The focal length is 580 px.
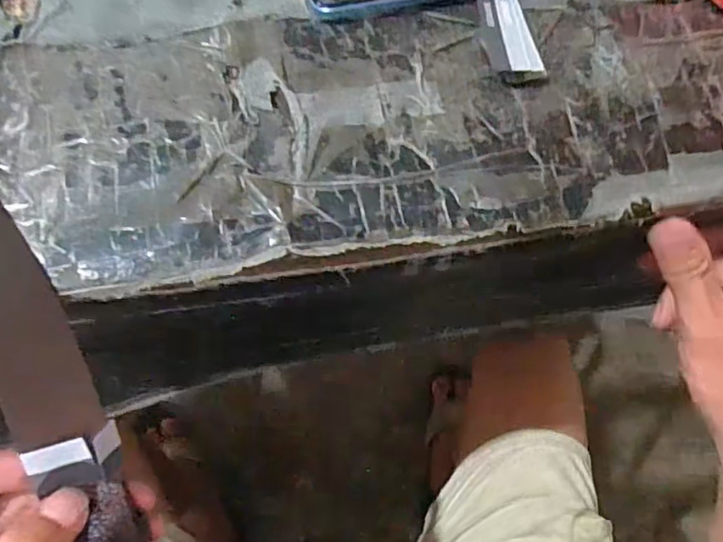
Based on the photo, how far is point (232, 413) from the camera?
0.866 m

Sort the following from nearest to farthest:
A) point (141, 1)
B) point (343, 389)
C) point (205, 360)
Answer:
point (141, 1)
point (205, 360)
point (343, 389)

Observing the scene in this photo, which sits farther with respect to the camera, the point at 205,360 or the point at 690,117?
the point at 205,360

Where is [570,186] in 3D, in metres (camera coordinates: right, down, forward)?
(0.099, -0.040, 0.277)

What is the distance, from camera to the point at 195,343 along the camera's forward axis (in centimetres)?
46.0

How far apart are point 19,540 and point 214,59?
0.230 meters

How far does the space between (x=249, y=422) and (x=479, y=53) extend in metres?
0.709

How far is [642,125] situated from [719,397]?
141 mm

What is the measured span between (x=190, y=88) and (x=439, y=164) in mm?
128

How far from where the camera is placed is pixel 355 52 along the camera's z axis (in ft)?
0.998

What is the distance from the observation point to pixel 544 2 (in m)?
0.322

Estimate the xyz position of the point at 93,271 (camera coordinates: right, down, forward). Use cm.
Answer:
(-11.9, 0.1, 25.4)

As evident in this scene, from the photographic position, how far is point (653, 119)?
293mm

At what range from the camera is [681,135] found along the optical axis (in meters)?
0.290

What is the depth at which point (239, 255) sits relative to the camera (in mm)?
259

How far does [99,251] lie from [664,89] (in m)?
0.287

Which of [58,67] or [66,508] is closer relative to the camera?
[66,508]

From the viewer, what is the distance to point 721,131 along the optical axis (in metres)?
0.291

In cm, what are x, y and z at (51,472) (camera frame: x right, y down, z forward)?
(-12.7, 8.3, 23.0)

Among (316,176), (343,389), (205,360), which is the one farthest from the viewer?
(343,389)

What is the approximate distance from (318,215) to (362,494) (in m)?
0.733

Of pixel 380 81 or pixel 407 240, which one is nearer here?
pixel 407 240

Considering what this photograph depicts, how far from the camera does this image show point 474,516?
46.9cm
